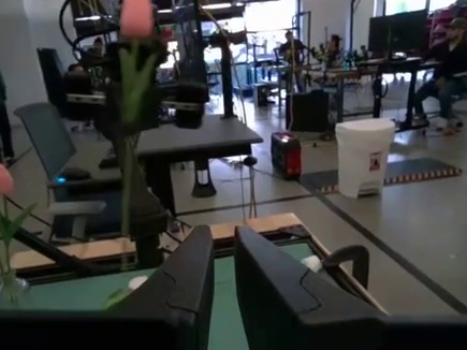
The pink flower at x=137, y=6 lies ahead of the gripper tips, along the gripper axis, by 383 mm.
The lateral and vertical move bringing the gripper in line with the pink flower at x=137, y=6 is 78 mm left and 105 mm up.
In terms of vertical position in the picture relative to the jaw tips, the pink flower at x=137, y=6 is further up.
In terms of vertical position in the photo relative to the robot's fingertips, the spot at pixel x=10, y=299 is further down.
